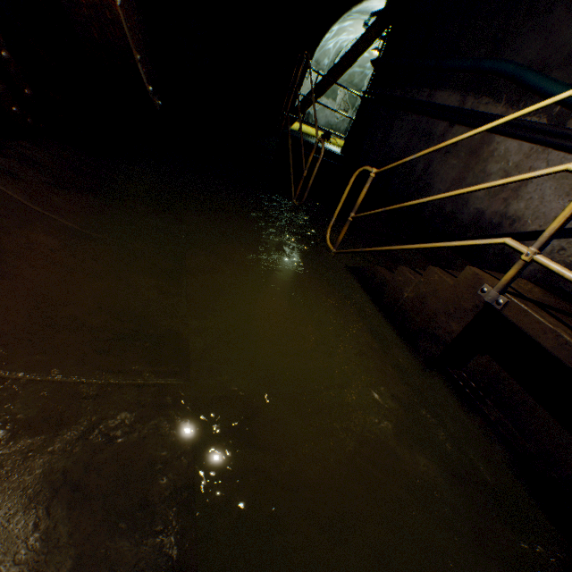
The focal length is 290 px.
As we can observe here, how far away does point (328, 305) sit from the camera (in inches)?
112

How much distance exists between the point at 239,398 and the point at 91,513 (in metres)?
0.81

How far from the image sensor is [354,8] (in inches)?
323

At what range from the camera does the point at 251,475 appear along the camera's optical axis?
1.35 metres

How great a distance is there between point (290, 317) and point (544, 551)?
192 centimetres

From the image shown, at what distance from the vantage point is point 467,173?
11.6 feet

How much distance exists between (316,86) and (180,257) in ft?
34.2

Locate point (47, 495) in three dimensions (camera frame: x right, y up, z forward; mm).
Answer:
(-780, -686, 937)

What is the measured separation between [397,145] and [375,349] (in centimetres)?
371

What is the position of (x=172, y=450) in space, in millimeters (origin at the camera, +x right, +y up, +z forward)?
(-479, -690, 1203)

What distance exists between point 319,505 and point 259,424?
46 centimetres

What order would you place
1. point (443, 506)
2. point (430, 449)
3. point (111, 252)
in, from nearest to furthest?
point (443, 506) < point (430, 449) < point (111, 252)

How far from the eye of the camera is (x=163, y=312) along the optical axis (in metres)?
1.81

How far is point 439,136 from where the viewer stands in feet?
13.0

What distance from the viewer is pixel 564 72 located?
2.75 m

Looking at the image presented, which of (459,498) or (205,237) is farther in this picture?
(205,237)

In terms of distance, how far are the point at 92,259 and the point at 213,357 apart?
1.03m

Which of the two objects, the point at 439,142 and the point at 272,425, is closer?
the point at 272,425

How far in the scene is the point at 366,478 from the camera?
1.54 metres

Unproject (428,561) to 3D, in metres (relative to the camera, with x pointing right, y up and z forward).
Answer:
(0.66, -1.28, 1.33)

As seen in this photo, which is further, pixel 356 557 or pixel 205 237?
pixel 205 237

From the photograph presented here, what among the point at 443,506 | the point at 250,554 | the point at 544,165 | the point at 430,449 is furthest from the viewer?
the point at 544,165

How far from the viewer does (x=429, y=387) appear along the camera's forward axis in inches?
85.0
